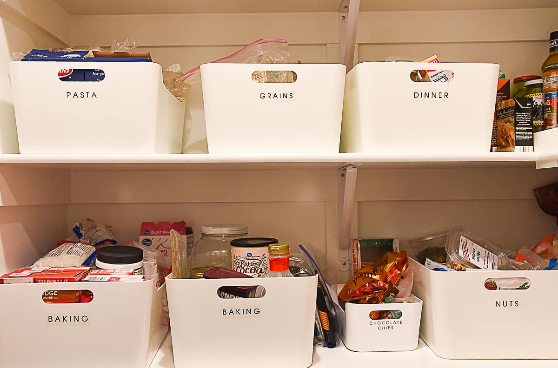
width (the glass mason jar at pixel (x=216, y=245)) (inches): 5.0
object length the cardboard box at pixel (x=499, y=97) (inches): 5.4
